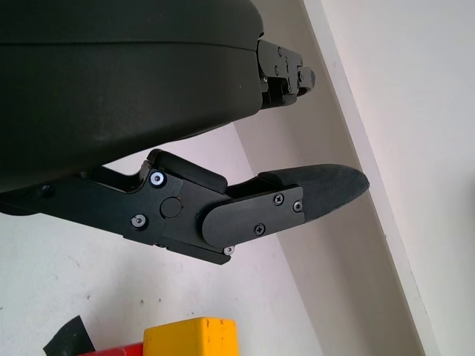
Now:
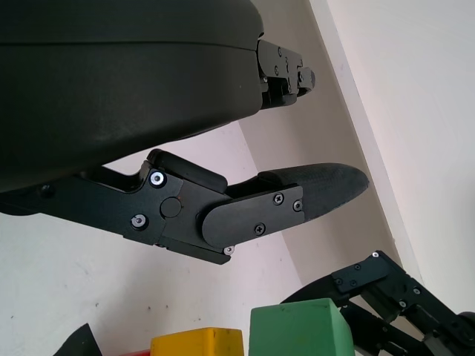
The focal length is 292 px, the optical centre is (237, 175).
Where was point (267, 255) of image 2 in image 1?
[260, 251]
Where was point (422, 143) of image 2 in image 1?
[414, 140]
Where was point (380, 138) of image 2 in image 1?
[372, 135]
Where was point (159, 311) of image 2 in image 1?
[152, 304]
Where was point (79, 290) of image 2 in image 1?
[71, 282]
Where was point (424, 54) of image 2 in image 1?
[416, 52]
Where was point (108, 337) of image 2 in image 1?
[100, 330]
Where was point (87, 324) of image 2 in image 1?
[78, 316]
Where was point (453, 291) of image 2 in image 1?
[442, 286]
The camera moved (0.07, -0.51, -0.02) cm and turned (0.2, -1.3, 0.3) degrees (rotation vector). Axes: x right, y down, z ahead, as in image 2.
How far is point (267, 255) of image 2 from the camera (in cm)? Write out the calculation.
Same point in image 1: (260, 251)
Lens distortion: small
With the camera's turn undone = (260, 251) rotated by (-0.2, 1.3, -0.3) degrees = (267, 252)
Disparity in y = 252 − 255 = -3 px, too small to triangulate
Estimated depth ≈ 51.8 cm
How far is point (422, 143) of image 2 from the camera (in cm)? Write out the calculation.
Same point in image 1: (414, 140)
Lens distortion: small
With the camera's turn undone = (414, 140) rotated by (-0.2, 1.3, -0.3) degrees = (423, 140)
Disparity in y = 140 − 143 = -3 px, too small to triangulate
Estimated depth ≈ 49.5 cm
